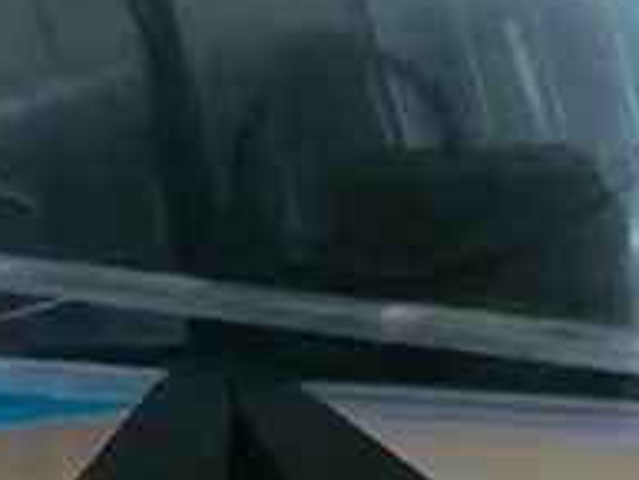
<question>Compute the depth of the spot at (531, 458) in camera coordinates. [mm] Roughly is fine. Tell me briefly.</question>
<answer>Close to 160 millimetres.</answer>
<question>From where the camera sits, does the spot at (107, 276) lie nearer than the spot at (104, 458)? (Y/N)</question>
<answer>N</answer>
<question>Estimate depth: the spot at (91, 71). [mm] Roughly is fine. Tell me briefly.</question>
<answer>Maybe 113 millimetres.</answer>
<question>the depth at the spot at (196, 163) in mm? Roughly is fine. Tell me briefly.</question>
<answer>Maybe 112 millimetres.</answer>
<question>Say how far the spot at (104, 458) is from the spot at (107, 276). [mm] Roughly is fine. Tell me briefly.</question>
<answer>Roughly 34 millimetres in a straight line.</answer>
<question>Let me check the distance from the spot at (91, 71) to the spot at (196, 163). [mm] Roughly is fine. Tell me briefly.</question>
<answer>approx 16 millimetres</answer>
